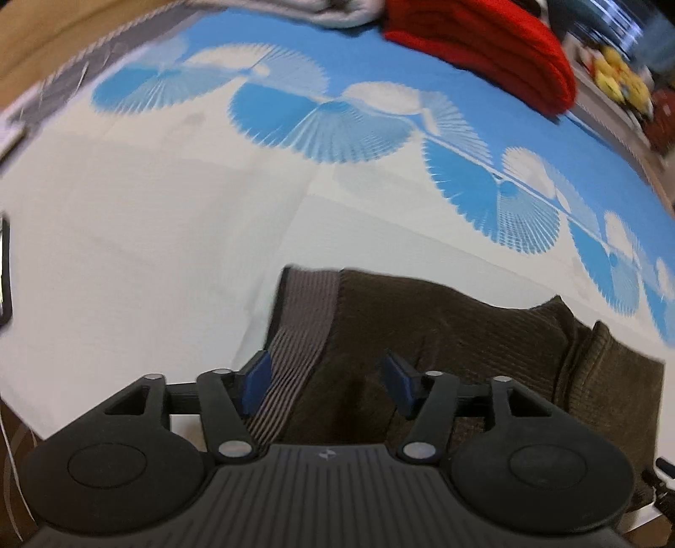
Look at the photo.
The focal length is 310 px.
the spot at (141, 43)/the pale grey cloth seen at (341, 13) farther from lens: The pale grey cloth seen at (341, 13)
depth reading for the folded red knitted garment seen at (484, 46): 53.6 cm
d(the spot at (141, 43), the folded red knitted garment seen at (484, 46)): 80.1 cm
